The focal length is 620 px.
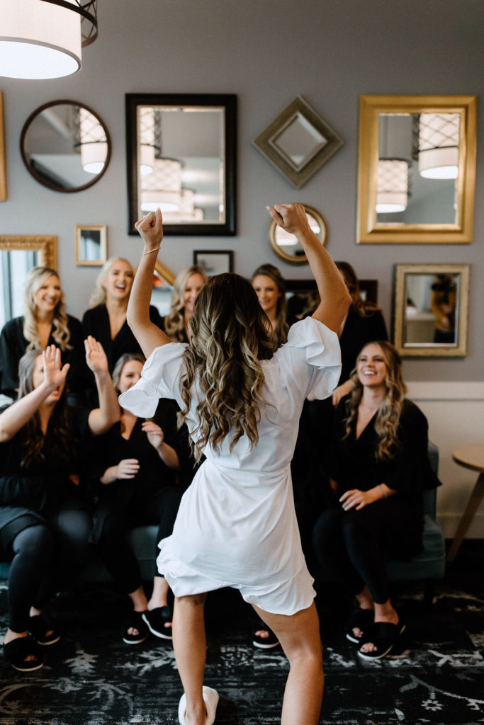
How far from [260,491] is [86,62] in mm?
2691

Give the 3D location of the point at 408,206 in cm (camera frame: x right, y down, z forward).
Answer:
(90, -84, 335)

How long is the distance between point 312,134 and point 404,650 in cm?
250

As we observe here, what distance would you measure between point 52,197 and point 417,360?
2201 millimetres

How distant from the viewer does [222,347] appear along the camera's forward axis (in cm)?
148

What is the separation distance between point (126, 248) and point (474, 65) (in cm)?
210

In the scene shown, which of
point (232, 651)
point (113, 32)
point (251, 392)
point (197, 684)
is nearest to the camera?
point (251, 392)

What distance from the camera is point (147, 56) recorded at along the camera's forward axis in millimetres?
3256

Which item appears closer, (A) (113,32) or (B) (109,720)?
(B) (109,720)

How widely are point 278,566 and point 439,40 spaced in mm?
2941

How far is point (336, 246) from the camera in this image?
3396 millimetres

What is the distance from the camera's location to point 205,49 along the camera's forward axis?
10.7 ft

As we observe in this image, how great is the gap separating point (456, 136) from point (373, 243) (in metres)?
0.72

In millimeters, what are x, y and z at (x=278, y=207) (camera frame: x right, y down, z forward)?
(84, -362, 1442)

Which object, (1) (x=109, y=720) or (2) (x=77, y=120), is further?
(2) (x=77, y=120)

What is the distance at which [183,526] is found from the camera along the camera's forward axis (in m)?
1.62

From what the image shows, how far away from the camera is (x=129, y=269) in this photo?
3133mm

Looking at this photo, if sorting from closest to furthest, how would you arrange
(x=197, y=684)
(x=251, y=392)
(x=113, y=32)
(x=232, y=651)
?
(x=251, y=392), (x=197, y=684), (x=232, y=651), (x=113, y=32)

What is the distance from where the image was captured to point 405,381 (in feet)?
11.4

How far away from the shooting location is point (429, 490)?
8.95 ft

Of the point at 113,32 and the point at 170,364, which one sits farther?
the point at 113,32

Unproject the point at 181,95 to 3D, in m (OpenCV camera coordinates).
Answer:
(-0.32, -1.40, 3.26)

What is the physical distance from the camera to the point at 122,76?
328 cm
